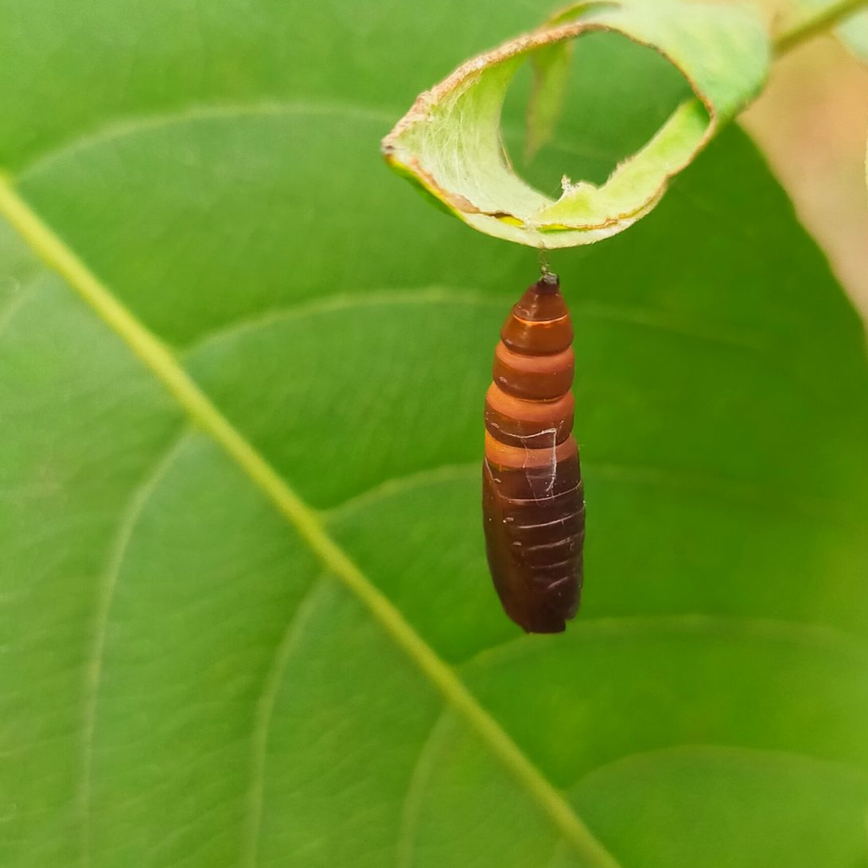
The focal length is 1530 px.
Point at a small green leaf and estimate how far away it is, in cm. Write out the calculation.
Location: (636, 183)
Edges: (420, 183), (767, 40)
Span in pixels = sqrt((767 - 420)^2 + (183 - 40)^2) = 375 px
Real span ≈ 2.1 cm
Distance from the camera = focal length * real span / span in pixels = 1530 * 2.1 / 375 = 8.6 cm
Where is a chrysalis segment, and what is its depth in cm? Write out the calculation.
Location: (532, 466)
Edges: (532, 287), (536, 633)
Span in pixels = sqrt((536 - 532)^2 + (633 - 287)^2) = 346 px
Real span ≈ 2.4 cm
Distance from the camera = focal length * real span / span in pixels = 1530 * 2.4 / 346 = 10.6 cm
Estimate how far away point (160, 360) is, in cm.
10.3
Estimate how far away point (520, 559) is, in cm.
10.5
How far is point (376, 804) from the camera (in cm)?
10.8
